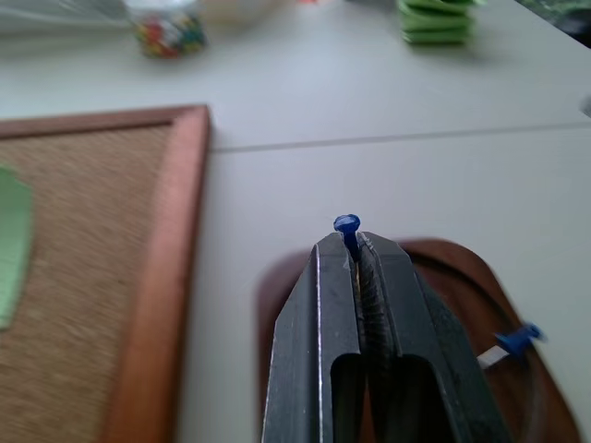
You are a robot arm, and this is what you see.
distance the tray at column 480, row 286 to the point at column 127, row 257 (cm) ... 14.0
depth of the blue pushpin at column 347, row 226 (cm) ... 10.0
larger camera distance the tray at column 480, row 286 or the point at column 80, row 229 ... point at column 80, row 229
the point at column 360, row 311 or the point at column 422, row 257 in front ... point at column 360, row 311
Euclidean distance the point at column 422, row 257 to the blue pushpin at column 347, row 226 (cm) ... 6.1
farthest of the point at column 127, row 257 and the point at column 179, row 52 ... point at column 179, row 52
